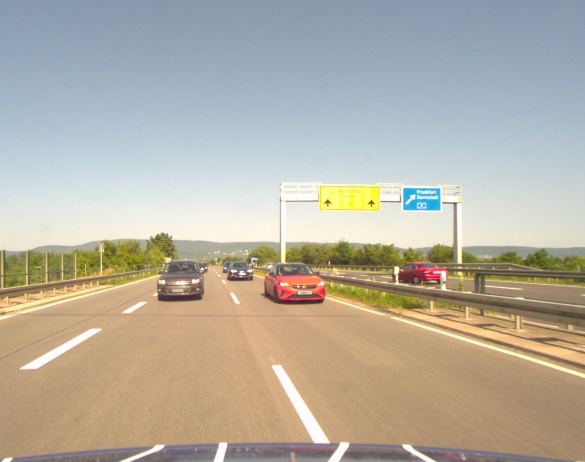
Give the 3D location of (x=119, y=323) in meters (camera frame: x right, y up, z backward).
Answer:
(-4.77, -2.53, -8.99)

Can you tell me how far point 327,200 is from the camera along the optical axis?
31414mm

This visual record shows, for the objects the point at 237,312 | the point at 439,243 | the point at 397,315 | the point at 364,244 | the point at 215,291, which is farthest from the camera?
the point at 364,244

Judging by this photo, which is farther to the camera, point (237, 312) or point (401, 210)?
point (401, 210)

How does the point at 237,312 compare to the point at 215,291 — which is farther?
the point at 215,291

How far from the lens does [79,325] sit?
8.58 meters

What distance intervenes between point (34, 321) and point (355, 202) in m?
26.4

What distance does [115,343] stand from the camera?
22.1ft

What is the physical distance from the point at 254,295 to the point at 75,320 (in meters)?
8.27

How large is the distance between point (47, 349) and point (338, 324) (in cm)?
664

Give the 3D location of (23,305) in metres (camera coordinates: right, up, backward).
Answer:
(-10.41, -2.82, -12.06)

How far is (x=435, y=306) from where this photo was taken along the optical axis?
9184mm

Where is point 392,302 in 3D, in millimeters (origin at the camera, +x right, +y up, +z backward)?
(2785, -2115, -11037)

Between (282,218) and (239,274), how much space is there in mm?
6007

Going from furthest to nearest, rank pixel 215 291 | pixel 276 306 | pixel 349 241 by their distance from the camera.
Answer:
pixel 349 241 > pixel 215 291 > pixel 276 306

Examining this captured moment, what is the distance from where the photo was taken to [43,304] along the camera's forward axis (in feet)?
41.6

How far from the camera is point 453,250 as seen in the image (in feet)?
130

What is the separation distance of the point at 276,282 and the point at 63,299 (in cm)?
959

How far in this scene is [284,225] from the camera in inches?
1206

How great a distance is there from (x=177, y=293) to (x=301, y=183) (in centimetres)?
1984

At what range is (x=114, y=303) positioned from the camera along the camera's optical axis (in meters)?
13.5

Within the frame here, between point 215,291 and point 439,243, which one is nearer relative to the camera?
point 215,291

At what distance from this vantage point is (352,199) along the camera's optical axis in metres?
31.9
